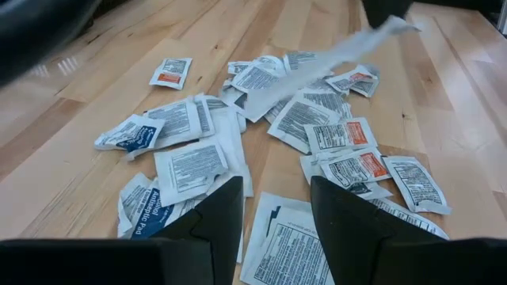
Estimate the left/right move needed to align the gripper with the blue label at [138, 142].
[A] left: 102 mm [B] right: 102 mm
A
I need the approach-axis distance from the fingertips to the blue label at [138, 142].
[A] 33 mm [B] 153 mm [C] 92 mm [D] 55 mm
C
